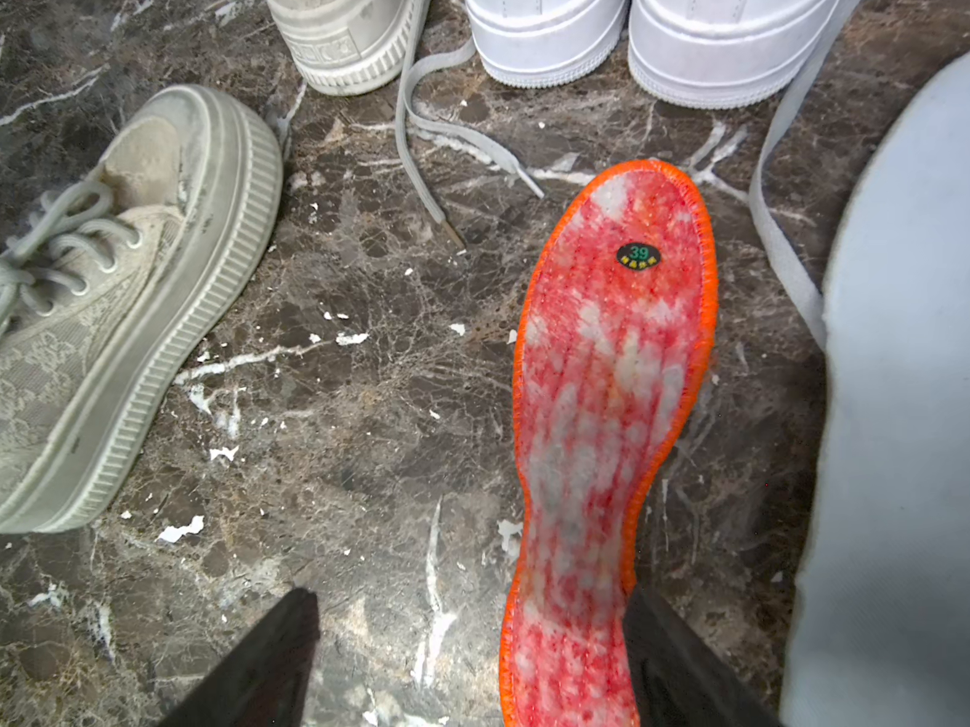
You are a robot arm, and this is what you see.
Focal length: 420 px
- how much the gripper must go left-right, up-down and front-back for touching the insole @ (619, 309)?
- Right 6.0 cm / up 3.2 cm / forward 9.9 cm.
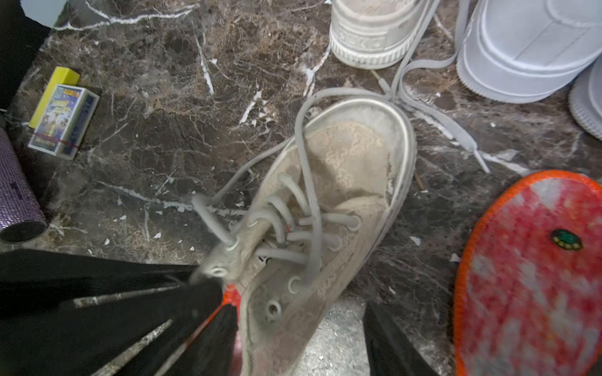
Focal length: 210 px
- how much the gripper must go left-right, up-down and front-back for touching the shoe @ (350, 158)?
- Right 3.4 cm / up 4.3 cm / forward 7.7 cm.
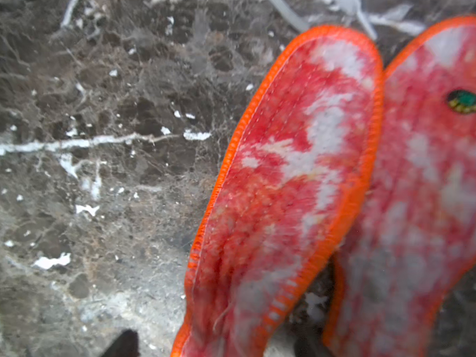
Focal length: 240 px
- how much the gripper must go left-right, up-down and front-back for touching the insole @ (298, 164)?
- Right 4.0 cm / up 5.3 cm / forward 4.9 cm.
